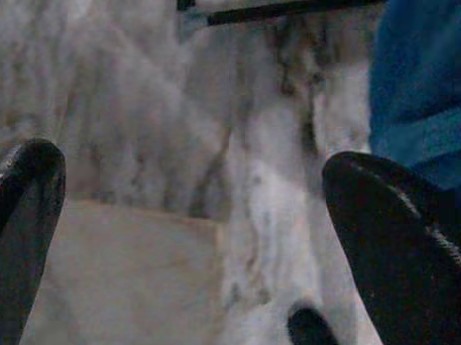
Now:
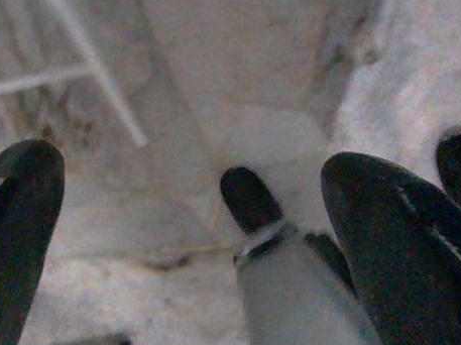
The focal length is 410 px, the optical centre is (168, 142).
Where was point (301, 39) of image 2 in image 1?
[200, 279]
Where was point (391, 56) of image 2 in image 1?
[281, 296]
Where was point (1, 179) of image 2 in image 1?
on the gripper
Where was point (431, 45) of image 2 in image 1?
[311, 285]
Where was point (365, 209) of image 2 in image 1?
on the gripper
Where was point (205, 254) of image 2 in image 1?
out of view
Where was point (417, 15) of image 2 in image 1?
[297, 257]
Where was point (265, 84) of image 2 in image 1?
[169, 326]
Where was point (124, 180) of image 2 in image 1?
out of view
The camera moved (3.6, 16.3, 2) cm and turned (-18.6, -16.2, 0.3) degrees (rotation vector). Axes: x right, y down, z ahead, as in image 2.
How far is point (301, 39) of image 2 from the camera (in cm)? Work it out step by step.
In image 1: (200, 279)
Lens distortion: small
Without the rotation = (200, 279) rotated by (18.6, 16.2, -0.3) degrees = (319, 144)
Parallax in y = 144 − 39 = 105 px
Pixels from centre = 144 − 142 = 2 px
Depth = (focal length × move down − pixels from centre × move ahead) ÷ parallax = (410 × 16.3 − 2 × 2) ÷ 105 = (6683 − 4) ÷ 105 = 6679 ÷ 105 = 63.6 cm
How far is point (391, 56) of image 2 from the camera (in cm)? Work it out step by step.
In image 1: (281, 296)
Lens distortion: small
Without the rotation = (281, 296) rotated by (18.6, 16.2, -0.3) degrees = (408, 164)
Parallax in y = 164 − 56 = 108 px
Pixels from centre = 164 − 142 = 22 px
Depth = (focal length × move down − pixels from centre × move ahead) ÷ parallax = (410 × 16.3 − 22 × 2) ÷ 108 = (6683 − 44) ÷ 108 = 6639 ÷ 108 = 61.5 cm
